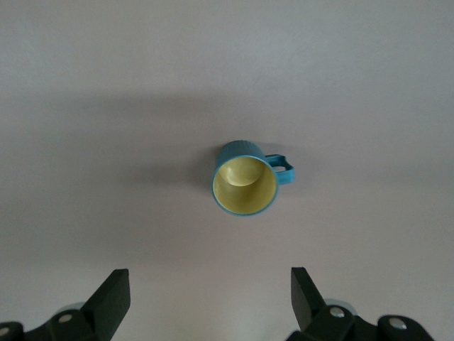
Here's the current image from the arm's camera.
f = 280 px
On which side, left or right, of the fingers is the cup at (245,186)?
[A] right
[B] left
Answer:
A
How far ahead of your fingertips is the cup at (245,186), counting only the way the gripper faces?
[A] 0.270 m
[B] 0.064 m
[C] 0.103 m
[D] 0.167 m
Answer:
A
